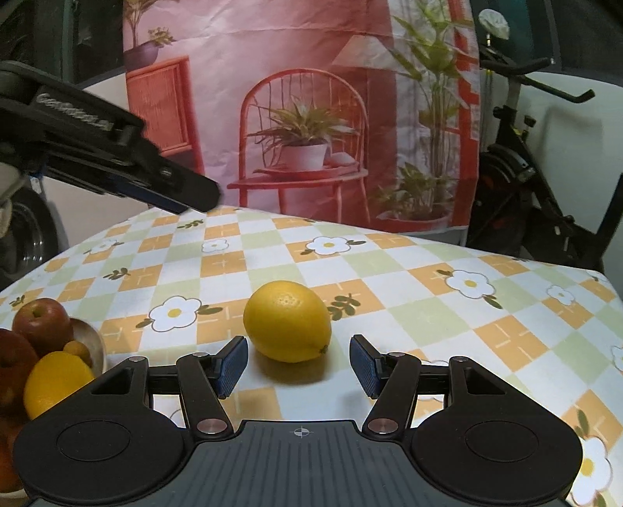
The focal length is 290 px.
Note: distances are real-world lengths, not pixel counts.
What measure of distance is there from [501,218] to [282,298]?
116.1 cm

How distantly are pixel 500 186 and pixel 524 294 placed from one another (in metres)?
0.952

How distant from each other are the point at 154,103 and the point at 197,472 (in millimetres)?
910

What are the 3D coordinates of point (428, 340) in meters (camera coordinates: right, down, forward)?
(0.100, 0.052, 0.204)

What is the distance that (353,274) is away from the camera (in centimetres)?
29.8

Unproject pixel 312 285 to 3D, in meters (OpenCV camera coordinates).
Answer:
(0.013, 0.013, 0.285)

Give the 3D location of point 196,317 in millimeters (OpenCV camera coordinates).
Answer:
(-93, 41, 252)

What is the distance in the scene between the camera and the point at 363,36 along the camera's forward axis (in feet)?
2.185

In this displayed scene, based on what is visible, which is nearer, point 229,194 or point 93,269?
point 93,269

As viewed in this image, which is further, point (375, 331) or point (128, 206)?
point (128, 206)

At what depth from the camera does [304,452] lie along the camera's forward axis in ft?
0.157

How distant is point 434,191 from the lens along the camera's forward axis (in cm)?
97.6

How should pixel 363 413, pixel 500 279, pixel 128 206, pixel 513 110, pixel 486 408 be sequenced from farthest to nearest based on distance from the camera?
pixel 128 206, pixel 513 110, pixel 500 279, pixel 363 413, pixel 486 408

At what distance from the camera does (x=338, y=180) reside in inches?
35.51

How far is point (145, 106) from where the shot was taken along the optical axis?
663 mm

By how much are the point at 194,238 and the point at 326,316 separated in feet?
0.977

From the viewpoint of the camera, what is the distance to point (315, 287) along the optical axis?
283 millimetres

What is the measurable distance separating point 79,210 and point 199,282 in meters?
1.155

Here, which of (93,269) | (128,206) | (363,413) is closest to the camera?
(363,413)

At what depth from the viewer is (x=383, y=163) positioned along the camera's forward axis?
2.957 feet

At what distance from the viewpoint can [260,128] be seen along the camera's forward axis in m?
0.779

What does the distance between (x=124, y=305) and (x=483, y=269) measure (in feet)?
1.320
